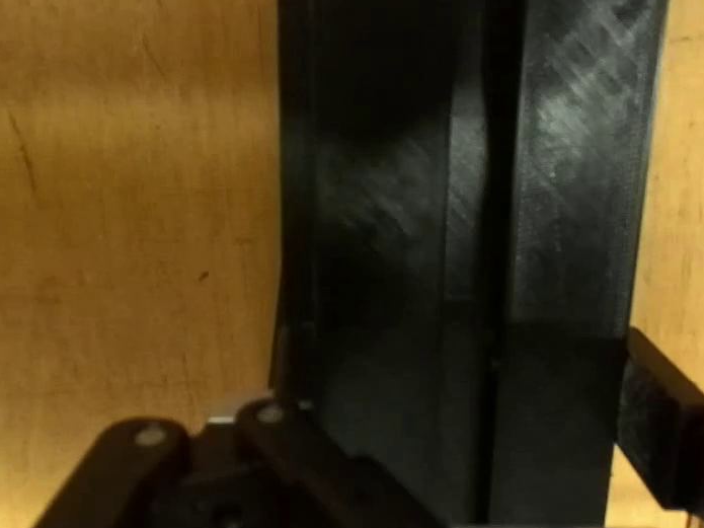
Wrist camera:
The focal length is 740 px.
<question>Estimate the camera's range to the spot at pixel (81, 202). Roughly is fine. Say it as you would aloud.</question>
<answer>Twenty centimetres.</answer>
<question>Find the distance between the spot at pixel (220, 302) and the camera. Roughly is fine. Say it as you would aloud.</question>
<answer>Twenty-two centimetres.</answer>
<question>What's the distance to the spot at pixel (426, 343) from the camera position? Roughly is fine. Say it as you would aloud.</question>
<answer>Fifteen centimetres.</answer>
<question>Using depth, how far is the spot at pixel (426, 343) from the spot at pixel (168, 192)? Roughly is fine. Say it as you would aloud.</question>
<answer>Nine centimetres.</answer>
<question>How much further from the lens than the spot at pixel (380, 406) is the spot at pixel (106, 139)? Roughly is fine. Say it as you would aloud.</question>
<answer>Five centimetres.</answer>
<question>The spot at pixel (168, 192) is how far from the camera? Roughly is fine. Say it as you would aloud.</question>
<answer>Twenty-one centimetres.</answer>
